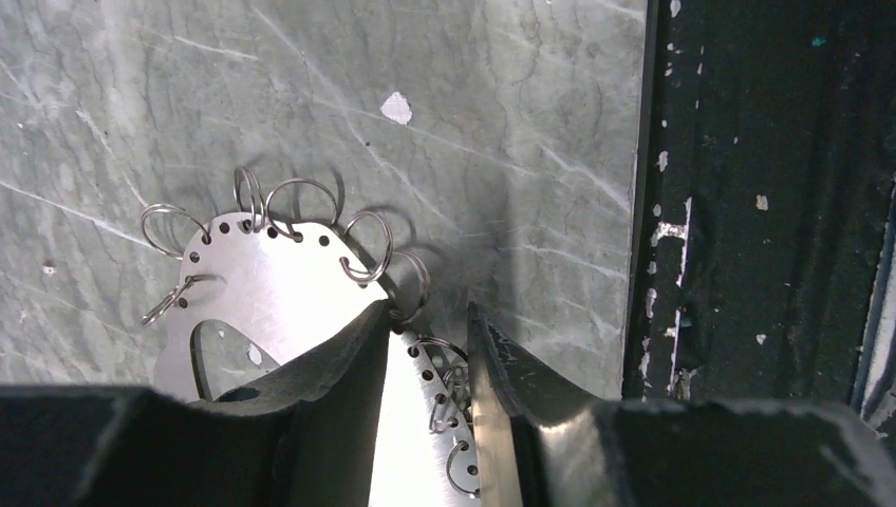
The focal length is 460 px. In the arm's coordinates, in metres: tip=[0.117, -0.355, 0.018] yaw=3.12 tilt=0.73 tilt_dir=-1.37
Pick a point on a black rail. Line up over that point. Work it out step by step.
Black rail: pixel (761, 211)
Spot straight below the gripper: (432, 304)
Offset right in the image ≈ 0.096 m
Offset up in the image ≈ 0.035 m
Image right, in the arm's axes = (cos(yaw), sin(yaw)) = (cos(3.12), sin(3.12)) = (-1.000, 0.022)
Image up, in the arm's axes = (-sin(yaw), cos(yaw)) = (-0.022, -1.000)
Move = offset right × image right + offset up × image up = 0.096 × (-1.000, 0.022) + 0.035 × (-0.022, -1.000) = (-0.097, -0.033) m
Goal = tip + move = (0.117, -0.355) + (-0.097, -0.033) = (0.020, -0.388) m
Distance to move = √((-0.097)² + (-0.033)²) = 0.102 m
Lined up to begin with (within 0.02 m)? 0.102 ≥ 0.02, so no
